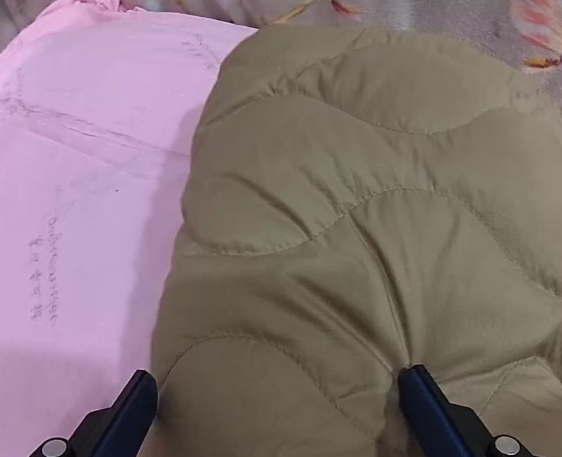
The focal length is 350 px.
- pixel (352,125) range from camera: 13.7 centimetres
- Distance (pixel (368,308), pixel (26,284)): 24.3 centimetres
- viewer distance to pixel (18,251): 22.9 centimetres
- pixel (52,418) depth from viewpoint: 15.4 centimetres
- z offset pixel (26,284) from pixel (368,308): 11.4 centimetres
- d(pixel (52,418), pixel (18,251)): 14.3 centimetres
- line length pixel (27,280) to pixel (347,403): 24.4 centimetres
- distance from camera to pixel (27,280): 21.4 centimetres
